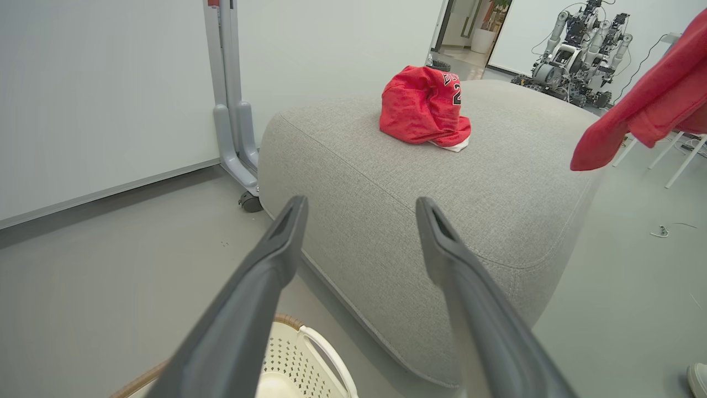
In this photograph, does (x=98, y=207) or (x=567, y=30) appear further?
(x=567, y=30)

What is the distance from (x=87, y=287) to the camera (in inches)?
19.44

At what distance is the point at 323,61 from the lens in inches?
34.71

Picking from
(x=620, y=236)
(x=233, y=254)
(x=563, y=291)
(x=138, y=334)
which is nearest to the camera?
(x=138, y=334)

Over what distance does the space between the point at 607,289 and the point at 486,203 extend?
745 millimetres

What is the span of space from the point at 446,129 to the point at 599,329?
67.2 cm

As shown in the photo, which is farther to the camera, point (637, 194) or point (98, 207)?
point (637, 194)

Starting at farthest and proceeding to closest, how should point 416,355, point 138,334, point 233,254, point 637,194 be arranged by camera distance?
point 637,194
point 233,254
point 138,334
point 416,355

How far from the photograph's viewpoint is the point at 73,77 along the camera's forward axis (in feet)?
1.558

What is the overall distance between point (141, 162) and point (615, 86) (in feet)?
13.061

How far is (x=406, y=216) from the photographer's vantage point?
13.34 inches

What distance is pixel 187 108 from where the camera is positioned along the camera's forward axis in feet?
2.143

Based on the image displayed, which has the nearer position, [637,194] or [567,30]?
[637,194]

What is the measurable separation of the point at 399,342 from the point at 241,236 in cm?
45.4

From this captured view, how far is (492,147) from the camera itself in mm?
453

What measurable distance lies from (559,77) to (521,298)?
2.523m

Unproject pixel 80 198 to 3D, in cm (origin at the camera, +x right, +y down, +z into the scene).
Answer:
(-61.1, 1.8, 57.5)

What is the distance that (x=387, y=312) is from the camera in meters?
0.374

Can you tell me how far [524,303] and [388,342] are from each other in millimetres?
199

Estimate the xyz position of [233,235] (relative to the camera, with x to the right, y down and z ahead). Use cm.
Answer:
(-29.5, 11.1, 66.0)

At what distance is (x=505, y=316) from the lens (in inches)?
2.36

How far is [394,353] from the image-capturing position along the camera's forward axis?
1.304 feet

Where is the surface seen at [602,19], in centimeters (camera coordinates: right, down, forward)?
(203.0, -140.0, 208.8)
